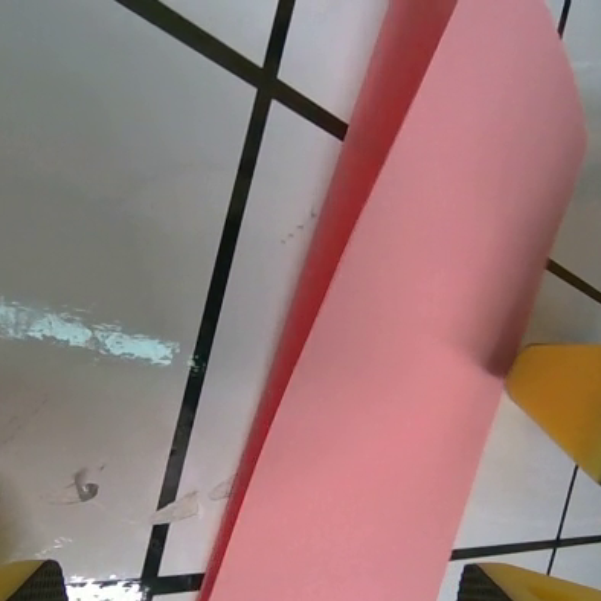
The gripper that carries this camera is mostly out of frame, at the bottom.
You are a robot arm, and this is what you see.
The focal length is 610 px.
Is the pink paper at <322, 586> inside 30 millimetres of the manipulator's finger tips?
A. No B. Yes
A.
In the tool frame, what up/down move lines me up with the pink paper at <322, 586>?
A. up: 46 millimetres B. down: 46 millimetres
B.
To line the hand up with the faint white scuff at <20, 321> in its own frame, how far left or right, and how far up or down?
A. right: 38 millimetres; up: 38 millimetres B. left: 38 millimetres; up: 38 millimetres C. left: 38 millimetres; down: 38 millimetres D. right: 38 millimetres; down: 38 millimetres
B.
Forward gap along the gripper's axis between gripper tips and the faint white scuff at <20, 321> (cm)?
1.8 centimetres
